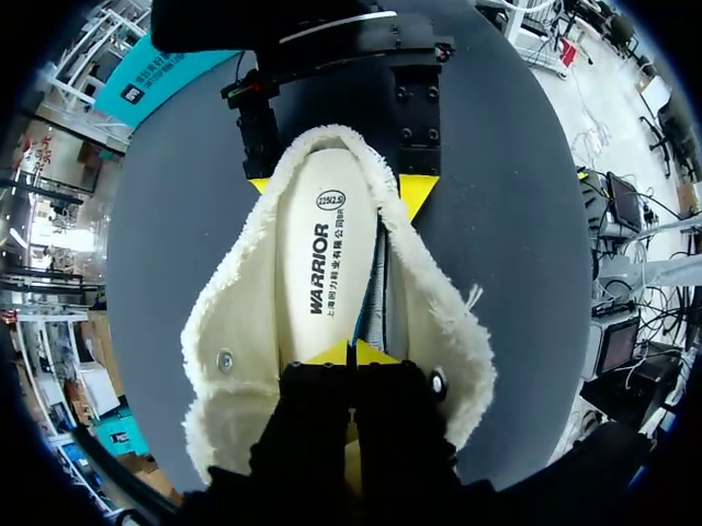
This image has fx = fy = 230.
The surface at <226, 180> or the surface at <532, 361>, which one's closer? Reply in plain English.
=> The surface at <532, 361> is closest.
Tell me the distance from the viewpoint to the surface at <287, 195>. Reply in plain English.
=> The camera is 11.9 cm from the surface at <287, 195>.
Estimate the true distance between the surface at <226, 180> and the surface at <500, 235>. Reply in plain English.
=> Estimated: 22.4 cm.
Answer this for the image: the surface at <285, 228> closer to the camera than the surface at <218, 354>? Return a boolean.
=> False
Depth estimate for the surface at <500, 235>, please. Reply in plain English.
=> Around 13.0 cm.
distance camera the surface at <301, 180>
Reply in plain English.
=> 12.2 cm, roughly.
